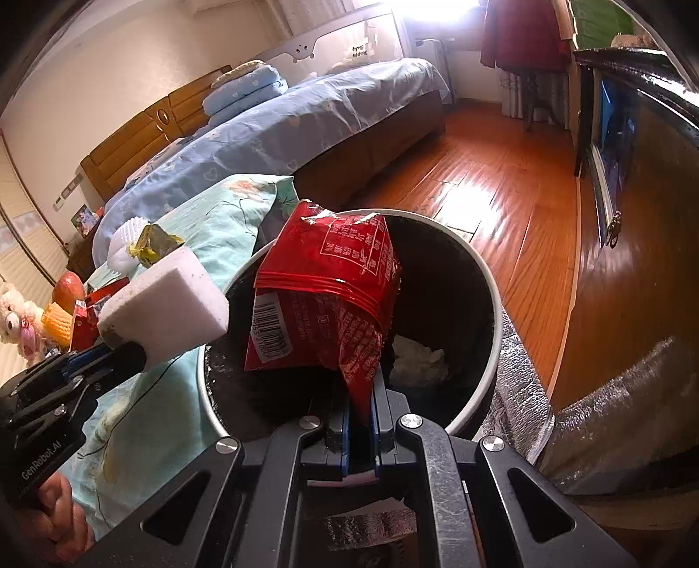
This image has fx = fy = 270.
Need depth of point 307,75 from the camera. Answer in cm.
164.3 centimetres.
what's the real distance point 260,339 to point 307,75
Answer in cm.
246.8 centimetres.
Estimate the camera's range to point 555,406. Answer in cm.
30.1 centimetres.
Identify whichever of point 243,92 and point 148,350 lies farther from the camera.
Point 243,92.
